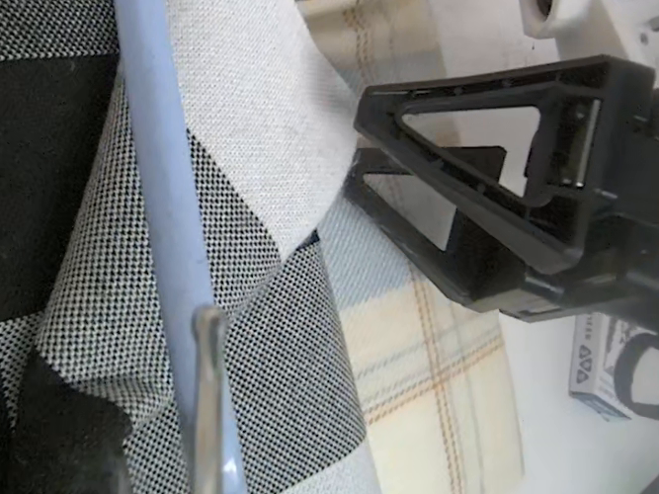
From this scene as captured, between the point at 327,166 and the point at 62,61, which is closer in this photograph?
the point at 62,61

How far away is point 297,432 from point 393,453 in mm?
76

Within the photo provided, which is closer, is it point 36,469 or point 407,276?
point 36,469

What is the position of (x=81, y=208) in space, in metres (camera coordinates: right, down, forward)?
(-0.076, -0.011, 0.192)

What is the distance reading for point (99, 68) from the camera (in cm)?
20.7

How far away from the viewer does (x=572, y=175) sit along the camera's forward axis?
0.225 m

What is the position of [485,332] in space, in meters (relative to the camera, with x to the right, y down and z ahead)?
(0.076, 0.039, 0.372)

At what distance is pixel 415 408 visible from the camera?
1.083 ft

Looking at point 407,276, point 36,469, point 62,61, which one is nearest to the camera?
point 36,469

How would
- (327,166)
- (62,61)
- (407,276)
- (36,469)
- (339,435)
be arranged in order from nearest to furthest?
(36,469) → (62,61) → (327,166) → (339,435) → (407,276)

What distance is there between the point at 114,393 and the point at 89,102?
0.285 feet

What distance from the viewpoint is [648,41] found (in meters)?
0.271

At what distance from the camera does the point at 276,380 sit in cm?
24.9

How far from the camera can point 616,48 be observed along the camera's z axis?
267 millimetres

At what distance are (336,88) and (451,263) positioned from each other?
0.090m

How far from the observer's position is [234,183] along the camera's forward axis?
0.692 ft

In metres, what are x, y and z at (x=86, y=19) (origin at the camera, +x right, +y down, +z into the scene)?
(-0.081, -0.071, 0.206)

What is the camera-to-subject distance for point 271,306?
0.812 ft

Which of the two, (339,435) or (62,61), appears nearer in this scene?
(62,61)

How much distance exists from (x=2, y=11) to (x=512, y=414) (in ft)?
1.038

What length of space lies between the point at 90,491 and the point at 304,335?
10.2cm

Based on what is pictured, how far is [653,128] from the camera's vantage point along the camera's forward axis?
229mm

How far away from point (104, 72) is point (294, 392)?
0.425 feet
